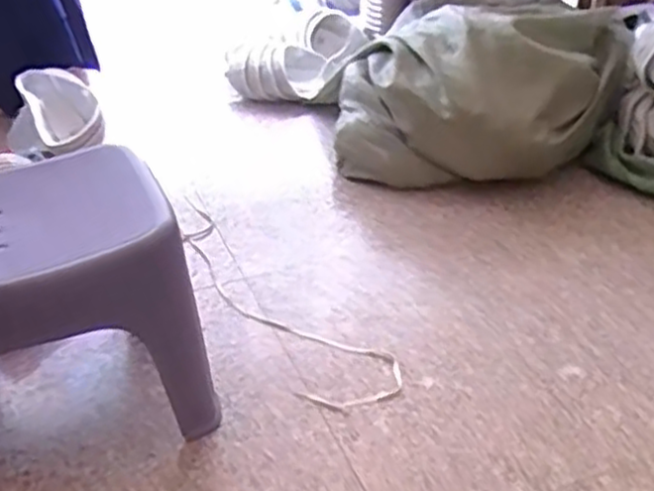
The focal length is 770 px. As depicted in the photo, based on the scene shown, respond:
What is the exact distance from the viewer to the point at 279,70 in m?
2.08

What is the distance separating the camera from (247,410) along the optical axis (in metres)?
1.16

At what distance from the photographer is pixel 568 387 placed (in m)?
1.22

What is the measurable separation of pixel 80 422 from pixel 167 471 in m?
0.17

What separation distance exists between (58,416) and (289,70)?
1244 mm

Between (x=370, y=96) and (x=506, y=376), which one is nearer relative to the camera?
(x=506, y=376)

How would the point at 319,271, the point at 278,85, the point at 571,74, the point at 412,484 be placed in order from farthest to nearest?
the point at 278,85 > the point at 571,74 > the point at 319,271 > the point at 412,484

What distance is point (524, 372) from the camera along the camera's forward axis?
1.24 metres

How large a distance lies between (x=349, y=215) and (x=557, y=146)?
0.49 metres

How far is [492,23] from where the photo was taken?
170.4 cm

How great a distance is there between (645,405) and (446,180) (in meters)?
0.67

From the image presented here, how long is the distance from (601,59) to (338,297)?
36.51 inches

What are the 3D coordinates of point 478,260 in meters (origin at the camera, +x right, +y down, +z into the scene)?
(0.293, 0.028, 1.531)

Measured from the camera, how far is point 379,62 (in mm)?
1751

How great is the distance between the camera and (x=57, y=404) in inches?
45.28

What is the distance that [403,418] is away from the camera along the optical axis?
116.5cm

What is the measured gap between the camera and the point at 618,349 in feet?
4.31

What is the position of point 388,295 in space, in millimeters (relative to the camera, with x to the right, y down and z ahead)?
(110, 89, 1405)

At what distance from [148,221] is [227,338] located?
1.141 feet

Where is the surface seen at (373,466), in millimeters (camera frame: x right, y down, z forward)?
(63, 306, 1089)

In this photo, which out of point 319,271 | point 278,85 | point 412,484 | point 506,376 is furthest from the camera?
point 278,85

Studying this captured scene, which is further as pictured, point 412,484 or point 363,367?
point 363,367

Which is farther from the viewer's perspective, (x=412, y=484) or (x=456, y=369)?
(x=456, y=369)
